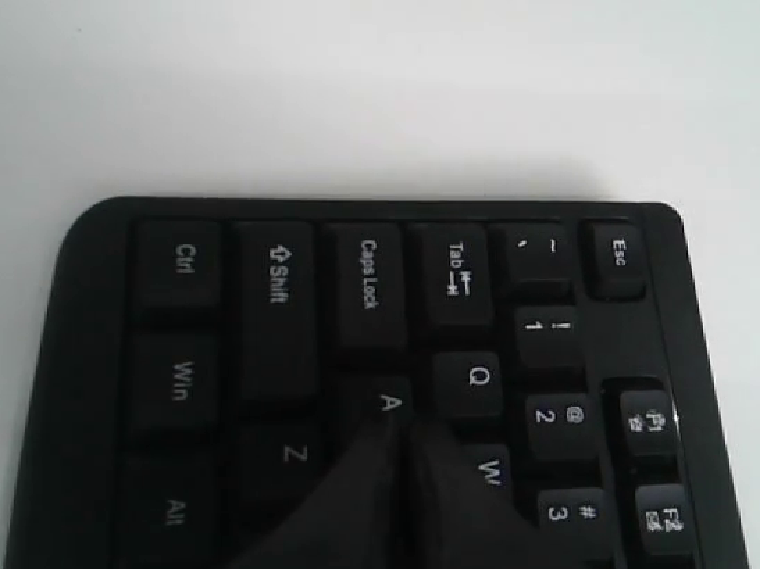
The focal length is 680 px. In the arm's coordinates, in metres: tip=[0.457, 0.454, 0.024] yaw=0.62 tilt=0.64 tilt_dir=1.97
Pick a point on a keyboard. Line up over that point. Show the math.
Keyboard: pixel (220, 333)
Spot straight below the gripper: (374, 496)
Error right in the picture ≈ -0.035 m
Error up in the picture ≈ 0.031 m
Picture right, in the arm's axes = (cos(yaw), sin(yaw)) = (cos(0.62), sin(0.62)) = (0.814, 0.581)
Picture up, in the arm's axes = (-sin(yaw), cos(yaw)) = (-0.581, 0.814)
Move = error right × picture right + error up × picture up = -0.035 × (0.814, 0.581) + 0.031 × (-0.581, 0.814) = (-0.047, 0.005) m
Target = tip + move = (0.457, 0.454) + (-0.047, 0.005) = (0.410, 0.459) m
Length of the move = √((-0.047)² + 0.005²) = 0.047 m
Lined up to begin with (within 0.02 m)? 0.047 ≥ 0.02, so no
